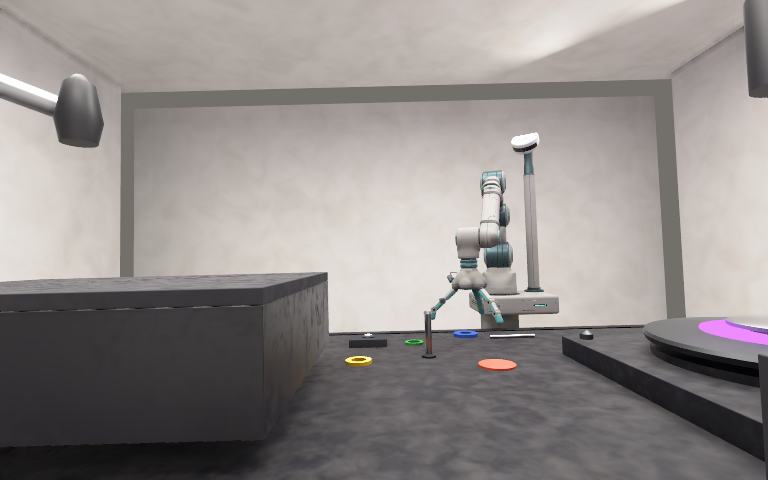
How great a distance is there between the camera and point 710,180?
3.73 metres

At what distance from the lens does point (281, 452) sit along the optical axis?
62.7 cm

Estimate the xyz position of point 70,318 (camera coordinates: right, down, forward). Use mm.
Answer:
(-438, 110, 556)

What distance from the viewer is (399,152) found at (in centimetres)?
486.6

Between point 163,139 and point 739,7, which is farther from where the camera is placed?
point 163,139

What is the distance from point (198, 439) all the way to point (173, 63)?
161.47 inches

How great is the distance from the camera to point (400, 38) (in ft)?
11.18

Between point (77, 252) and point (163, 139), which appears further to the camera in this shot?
point (163, 139)

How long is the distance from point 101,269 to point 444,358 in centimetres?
392.8

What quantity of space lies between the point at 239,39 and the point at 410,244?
274.6 cm

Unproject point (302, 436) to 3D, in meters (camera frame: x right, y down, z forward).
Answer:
(-0.140, 0.337, 0.682)

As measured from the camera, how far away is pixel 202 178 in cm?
485.1

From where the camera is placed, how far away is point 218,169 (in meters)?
4.86

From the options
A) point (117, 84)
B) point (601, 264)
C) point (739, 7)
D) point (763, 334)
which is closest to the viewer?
point (763, 334)

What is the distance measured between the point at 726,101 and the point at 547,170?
5.672 ft

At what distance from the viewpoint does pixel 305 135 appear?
4.88 metres

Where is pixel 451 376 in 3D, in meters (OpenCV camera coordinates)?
(0.170, 0.344, 1.002)

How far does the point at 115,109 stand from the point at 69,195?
1145 mm

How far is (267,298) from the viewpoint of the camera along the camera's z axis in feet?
1.90

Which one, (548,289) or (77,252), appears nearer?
(77,252)

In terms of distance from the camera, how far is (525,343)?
4.443 feet

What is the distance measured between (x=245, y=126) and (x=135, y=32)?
67.52 inches

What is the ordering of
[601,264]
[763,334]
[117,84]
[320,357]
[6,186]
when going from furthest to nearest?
[601,264], [117,84], [6,186], [320,357], [763,334]
